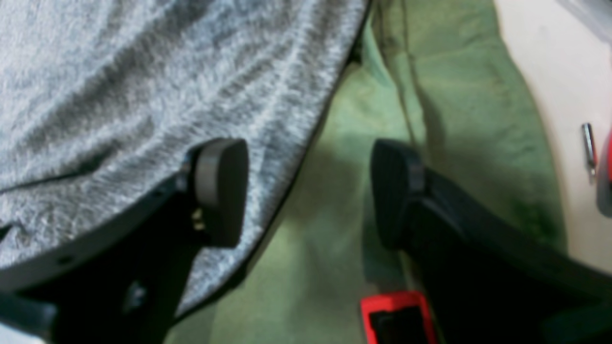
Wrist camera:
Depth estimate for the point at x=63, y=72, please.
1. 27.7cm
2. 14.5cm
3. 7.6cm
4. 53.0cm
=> 2. 14.5cm
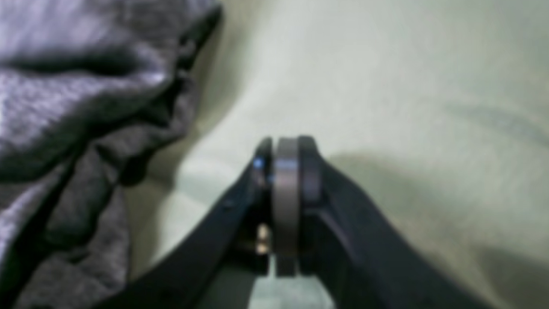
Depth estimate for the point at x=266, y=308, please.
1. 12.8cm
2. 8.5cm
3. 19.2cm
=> 1. 12.8cm
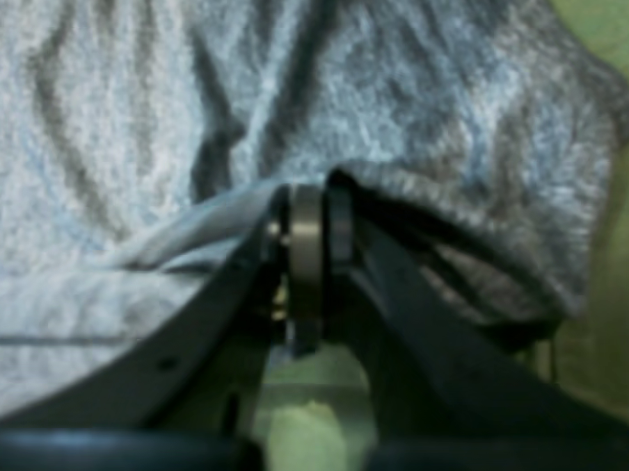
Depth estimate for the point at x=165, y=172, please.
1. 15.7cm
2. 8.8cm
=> 1. 15.7cm
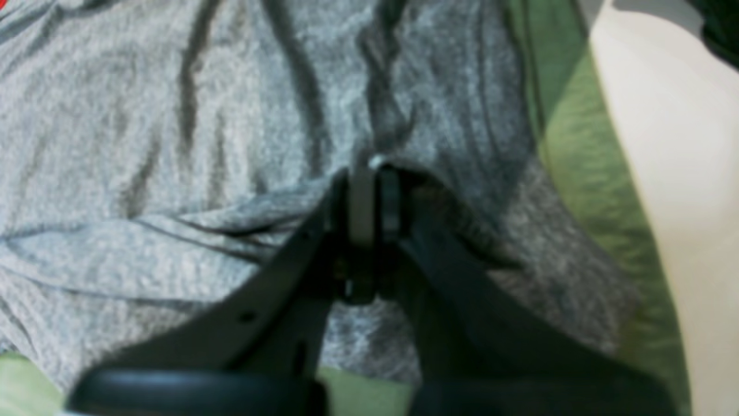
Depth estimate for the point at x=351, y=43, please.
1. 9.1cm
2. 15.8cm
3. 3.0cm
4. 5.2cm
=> 2. 15.8cm
